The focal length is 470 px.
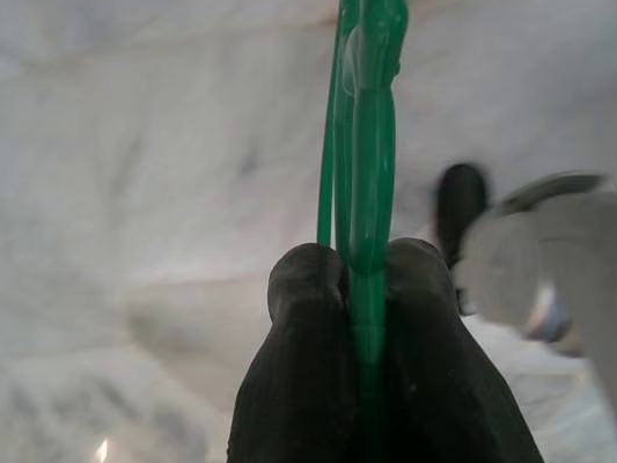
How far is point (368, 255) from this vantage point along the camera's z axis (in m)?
0.070

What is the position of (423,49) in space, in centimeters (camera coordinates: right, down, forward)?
(14.0, -22.0, 56.7)

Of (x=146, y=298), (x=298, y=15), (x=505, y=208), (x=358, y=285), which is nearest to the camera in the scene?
(x=358, y=285)

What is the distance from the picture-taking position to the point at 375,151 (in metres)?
0.066

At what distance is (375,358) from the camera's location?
0.065m

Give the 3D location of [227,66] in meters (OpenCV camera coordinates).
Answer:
(-0.101, -0.206, 0.592)

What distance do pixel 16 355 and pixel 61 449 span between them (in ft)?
0.536

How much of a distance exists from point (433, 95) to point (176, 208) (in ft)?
1.185

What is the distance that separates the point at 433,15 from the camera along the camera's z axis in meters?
0.561

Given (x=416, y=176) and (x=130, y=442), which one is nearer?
(x=416, y=176)

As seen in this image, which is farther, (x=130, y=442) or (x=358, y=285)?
(x=130, y=442)

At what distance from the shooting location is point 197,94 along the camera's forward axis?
601mm

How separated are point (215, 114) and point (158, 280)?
239mm

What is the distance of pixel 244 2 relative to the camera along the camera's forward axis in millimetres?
578

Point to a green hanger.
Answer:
(365, 109)

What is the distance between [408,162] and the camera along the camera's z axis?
59.1 centimetres

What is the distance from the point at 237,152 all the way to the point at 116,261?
23.1 cm

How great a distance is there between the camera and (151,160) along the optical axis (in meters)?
0.618
